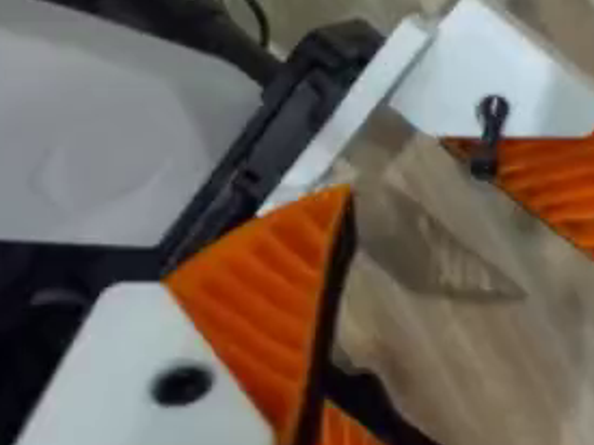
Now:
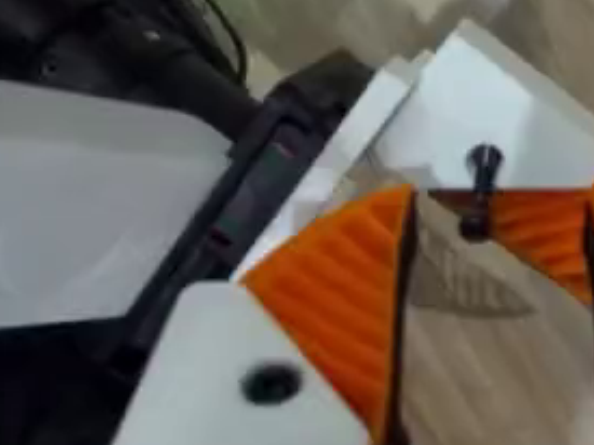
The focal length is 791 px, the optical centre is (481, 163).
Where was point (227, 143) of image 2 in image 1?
[258, 88]
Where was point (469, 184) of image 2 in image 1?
[478, 131]
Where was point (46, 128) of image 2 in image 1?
[107, 57]
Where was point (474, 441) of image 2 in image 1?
[466, 426]
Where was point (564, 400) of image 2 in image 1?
[555, 385]
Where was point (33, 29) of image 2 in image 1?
out of view
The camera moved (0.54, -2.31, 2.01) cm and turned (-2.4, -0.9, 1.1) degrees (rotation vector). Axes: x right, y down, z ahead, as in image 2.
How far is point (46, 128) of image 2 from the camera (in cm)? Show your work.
In image 1: (107, 57)
Lens distortion: small
Corrected for the turn = (107, 57) rotated by (2.4, 0.9, -1.1) degrees = (118, 31)
Disparity in y = 31 − 128 = -97 px
Pixels from centre = 31 − 163 = -132 px
Depth = (focal length × move down − pixels from centre × move ahead) ÷ disparity = (791 × (-2.31) − (-132) × 2.01) ÷ (-97) = (-1827.21 − (-265.32)) ÷ (-97) = -1561.89 ÷ (-97) = 16.1 cm
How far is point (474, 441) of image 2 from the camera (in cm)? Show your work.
In image 1: (466, 426)
Lens distortion: small
Corrected for the turn = (466, 426) rotated by (2.4, 0.9, -1.1) degrees = (483, 390)
Disparity in y = 390 − 441 = -51 px
Pixels from centre = 390 − 163 = 227 px
Depth = (focal length × move down − pixels from centre × move ahead) ÷ disparity = (791 × (-2.31) − 227 × 2.01) ÷ (-51) = (-1827.21 − 456.27) ÷ (-51) = -2283.48 ÷ (-51) = 44.8 cm
